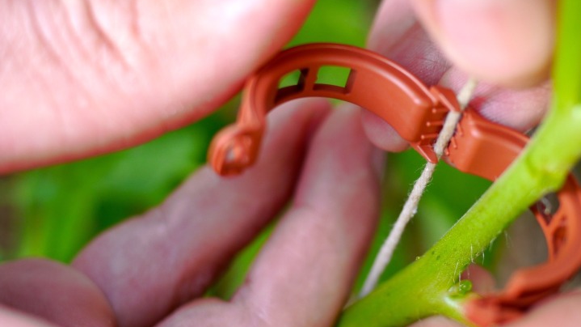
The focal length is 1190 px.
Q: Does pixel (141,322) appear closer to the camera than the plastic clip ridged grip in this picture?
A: no
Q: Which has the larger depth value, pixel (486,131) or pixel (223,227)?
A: pixel (223,227)
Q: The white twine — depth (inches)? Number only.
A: 5.5
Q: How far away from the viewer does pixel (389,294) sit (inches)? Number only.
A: 5.7
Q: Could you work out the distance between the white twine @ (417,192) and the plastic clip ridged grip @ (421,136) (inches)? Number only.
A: 0.3
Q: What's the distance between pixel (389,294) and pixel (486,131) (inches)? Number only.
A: 1.0
